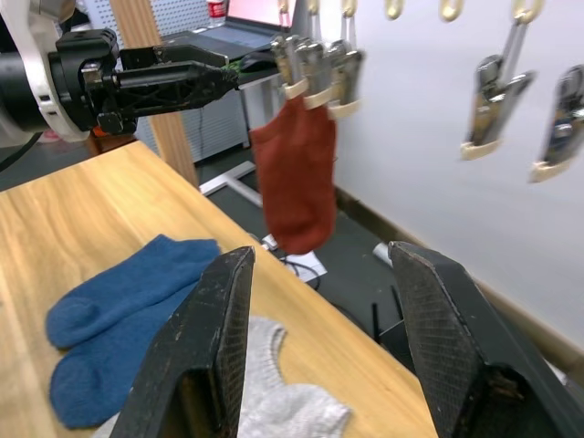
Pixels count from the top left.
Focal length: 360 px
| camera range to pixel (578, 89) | 15 cm |
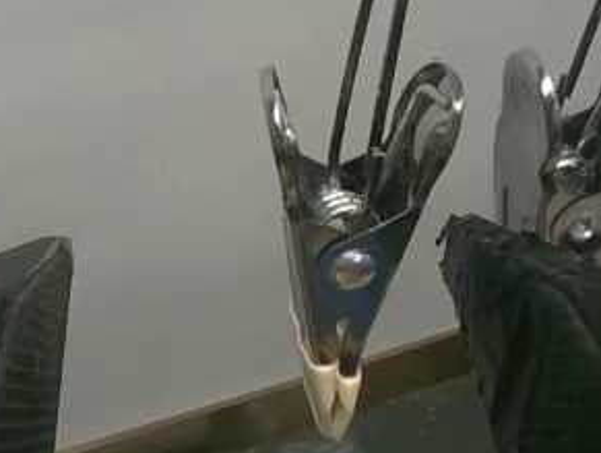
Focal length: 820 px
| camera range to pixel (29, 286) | 8 cm |
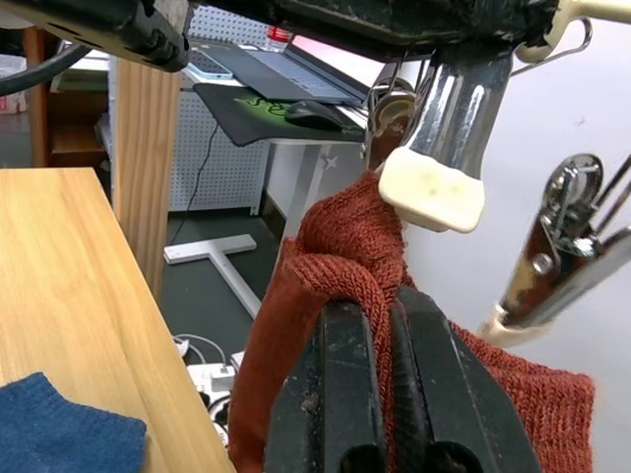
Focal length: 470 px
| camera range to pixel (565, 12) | 10 cm |
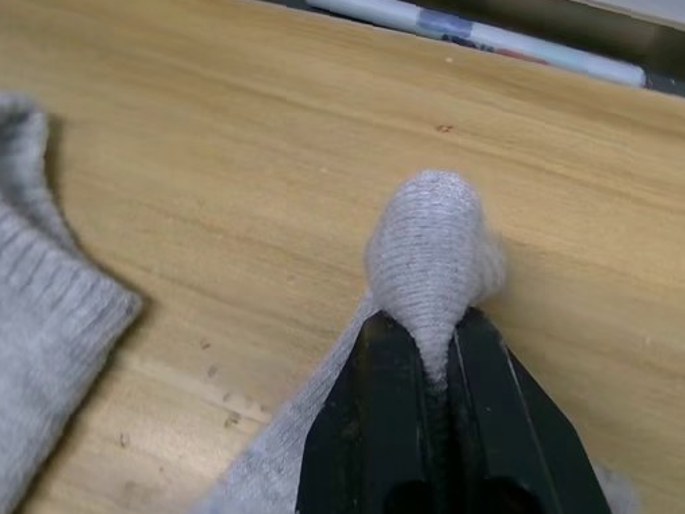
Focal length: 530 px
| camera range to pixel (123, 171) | 13 cm |
